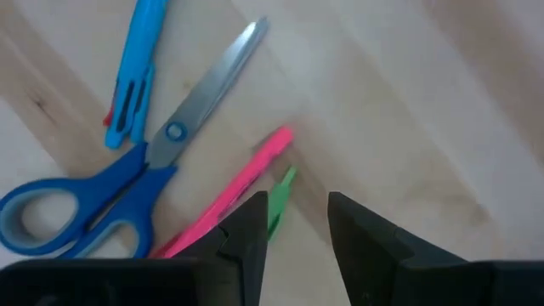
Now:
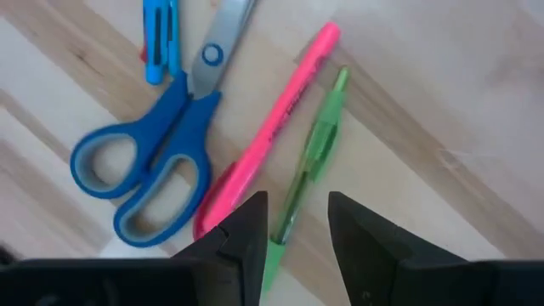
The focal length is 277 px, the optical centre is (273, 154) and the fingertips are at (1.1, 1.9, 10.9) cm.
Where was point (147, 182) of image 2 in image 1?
[84, 240]
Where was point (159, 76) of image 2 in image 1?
[118, 141]
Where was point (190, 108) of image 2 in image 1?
[144, 176]
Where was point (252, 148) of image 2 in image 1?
[202, 220]
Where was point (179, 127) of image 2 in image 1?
[129, 192]
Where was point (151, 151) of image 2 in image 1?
[95, 211]
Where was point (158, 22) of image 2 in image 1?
[129, 93]
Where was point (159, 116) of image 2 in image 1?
[110, 178]
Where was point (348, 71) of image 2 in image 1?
[295, 169]
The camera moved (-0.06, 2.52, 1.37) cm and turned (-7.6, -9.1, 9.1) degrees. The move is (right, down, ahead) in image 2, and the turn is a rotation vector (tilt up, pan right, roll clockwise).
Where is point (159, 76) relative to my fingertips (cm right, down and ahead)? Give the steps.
In image 1: (118, 141)
Lens distortion: small
Without the rotation = (118, 141) rotated by (7.6, 9.1, -9.1) degrees = (167, 126)
Parallax in y = 126 - 76 = 50 px
Pixels from centre = 126 - 154 = -28 px
Depth = (focal length × move down - pixels from centre × move ahead) / parallax = (277 × 2.52 - (-28) × 1.37) / 50 = (698.04 - (-38.36)) / 50 = 736.4 / 50 = 14.7 cm
Right of the camera = (x - centre x) × depth / focal length = (159 - 273) × 14.7 / 277 = -6.0 cm
Down from the camera = (y - centre y) × depth / focal length = (76 - 154) × 14.7 / 277 = -4.1 cm
From the fingertips = (right, down, depth) - fingertips = (-6.0, -4.1, 14.7) - (1.1, 1.9, 10.9) = (-7.1, -6.0, 3.8) cm
Is that point where the fingertips would close? no
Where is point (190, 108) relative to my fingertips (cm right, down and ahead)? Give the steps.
In image 1: (144, 176)
Lens distortion: small
Without the rotation = (144, 176) rotated by (7.6, 9.1, -9.1) degrees = (197, 155)
Parallax in y = 155 - 108 = 47 px
Pixels from centre = 155 - 154 = 1 px
Depth = (focal length × move down - pixels from centre × move ahead) / parallax = (277 × 2.52 - 1 × 1.37) / 47 = (698.04 - 1.37) / 47 = 696.67 / 47 = 14.8 cm
Right of the camera = (x - centre x) × depth / focal length = (190 - 273) × 14.8 / 277 = -4.4 cm
Down from the camera = (y - centre y) × depth / focal length = (108 - 154) × 14.8 / 277 = -2.5 cm
From the fingertips = (right, down, depth) - fingertips = (-4.4, -2.5, 14.8) - (1.1, 1.9, 10.9) = (-5.5, -4.4, 3.9) cm
Is that point where the fingertips would close? no
